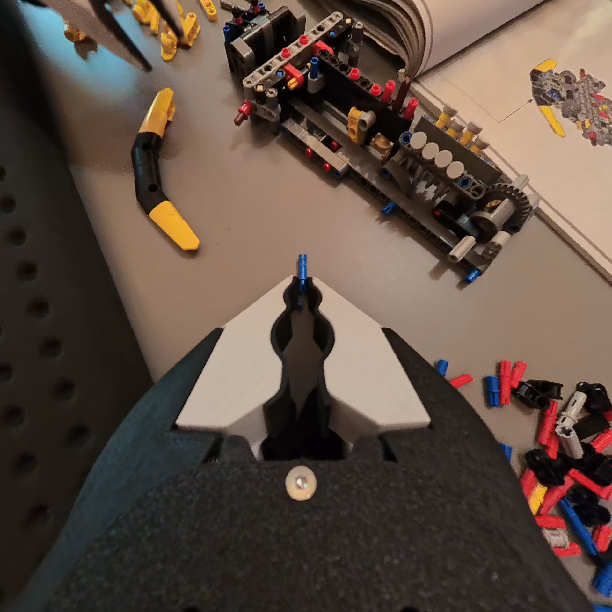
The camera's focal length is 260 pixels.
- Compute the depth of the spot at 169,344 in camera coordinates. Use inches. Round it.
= 6
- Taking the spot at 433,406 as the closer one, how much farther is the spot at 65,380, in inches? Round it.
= 2
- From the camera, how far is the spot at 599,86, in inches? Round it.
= 7
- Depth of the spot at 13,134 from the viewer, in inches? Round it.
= 6
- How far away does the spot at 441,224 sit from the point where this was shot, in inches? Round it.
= 6
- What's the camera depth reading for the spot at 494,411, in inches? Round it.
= 5
